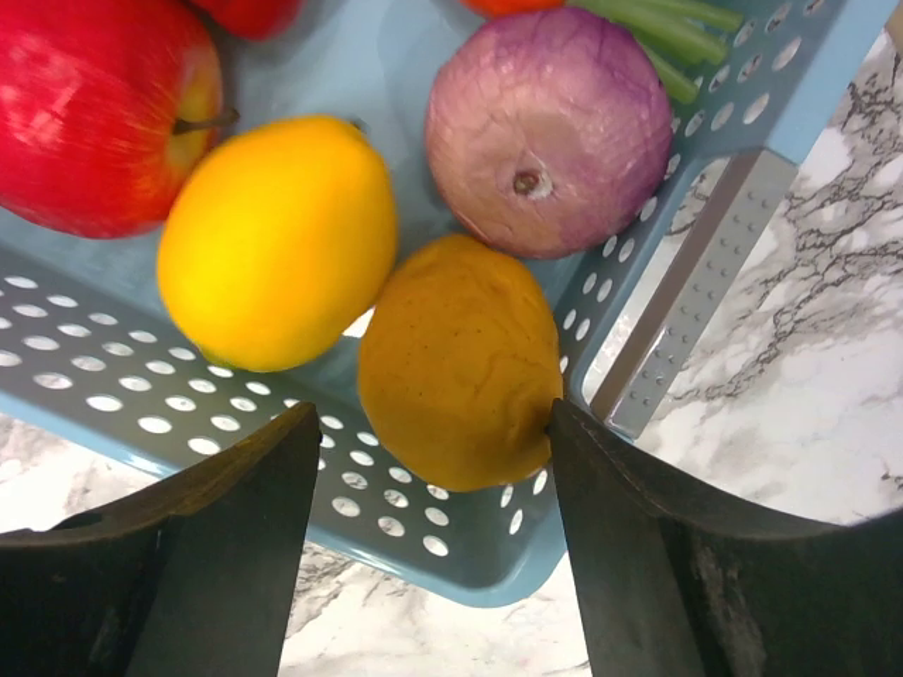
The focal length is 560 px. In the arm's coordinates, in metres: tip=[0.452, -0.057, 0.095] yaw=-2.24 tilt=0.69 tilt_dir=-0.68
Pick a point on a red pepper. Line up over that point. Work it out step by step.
Red pepper: pixel (246, 21)
Going straight down, the gripper lands at: (432, 414)
Error right in the image ≈ -0.057 m
Error up in the image ≈ 0.113 m
Image right, in the arm's axes = (cos(yaw), sin(yaw)) = (cos(-2.24), sin(-2.24)) = (-0.620, -0.784)
Image up, in the arm's axes = (-sin(yaw), cos(yaw)) = (0.784, -0.620)
Move = error right · image right + error up · image up = -0.057 · (-0.620, -0.784) + 0.113 · (0.784, -0.620) = (0.124, -0.025) m
Target = tip + move = (0.452, -0.057) + (0.124, -0.025) = (0.576, -0.082) m
Distance to move = √(0.124² + (-0.025)²) = 0.126 m
Lined up to begin with (within 0.02 m)? 0.126 ≥ 0.02, so no
